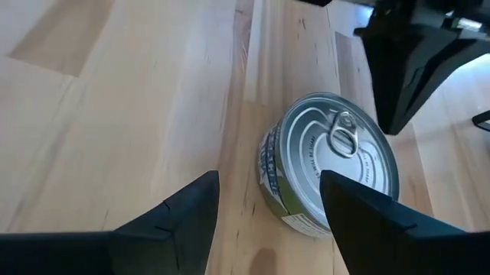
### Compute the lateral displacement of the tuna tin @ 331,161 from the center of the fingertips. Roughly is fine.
4cm to the right

